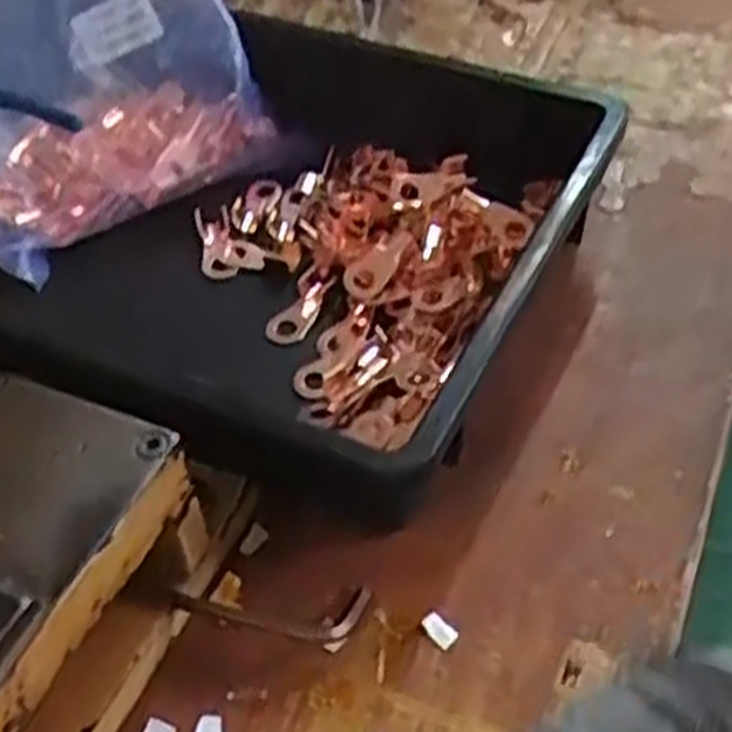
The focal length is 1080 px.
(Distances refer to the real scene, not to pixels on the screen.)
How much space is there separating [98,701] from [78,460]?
0.09 meters

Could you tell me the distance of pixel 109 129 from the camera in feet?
1.92

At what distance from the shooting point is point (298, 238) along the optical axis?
542 millimetres

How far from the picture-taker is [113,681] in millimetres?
378

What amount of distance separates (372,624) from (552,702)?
0.07 metres

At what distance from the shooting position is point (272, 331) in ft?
1.66

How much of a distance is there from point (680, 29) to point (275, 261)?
0.31 m

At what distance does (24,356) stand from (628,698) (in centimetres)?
27.9

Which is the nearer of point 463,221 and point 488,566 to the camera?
point 488,566

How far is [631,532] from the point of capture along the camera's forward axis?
42.6cm

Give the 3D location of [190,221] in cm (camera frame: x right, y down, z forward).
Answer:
(-9.0, -7.4, 55.6)

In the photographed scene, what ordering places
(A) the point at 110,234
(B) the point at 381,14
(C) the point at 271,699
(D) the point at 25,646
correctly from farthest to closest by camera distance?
(B) the point at 381,14
(A) the point at 110,234
(C) the point at 271,699
(D) the point at 25,646

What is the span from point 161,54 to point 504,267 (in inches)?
8.97

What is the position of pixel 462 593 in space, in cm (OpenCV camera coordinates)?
(3.7, 8.8, 41.2)

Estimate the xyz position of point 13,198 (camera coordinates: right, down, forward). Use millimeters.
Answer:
(-177, -84, 544)

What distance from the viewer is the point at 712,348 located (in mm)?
506

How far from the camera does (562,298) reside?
1.700 feet

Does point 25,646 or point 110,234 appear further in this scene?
point 110,234

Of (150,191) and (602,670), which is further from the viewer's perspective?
(150,191)

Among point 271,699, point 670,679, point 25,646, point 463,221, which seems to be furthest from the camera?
point 463,221

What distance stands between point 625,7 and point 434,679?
1.639 ft

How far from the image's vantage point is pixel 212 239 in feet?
1.82

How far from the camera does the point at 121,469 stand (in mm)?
356
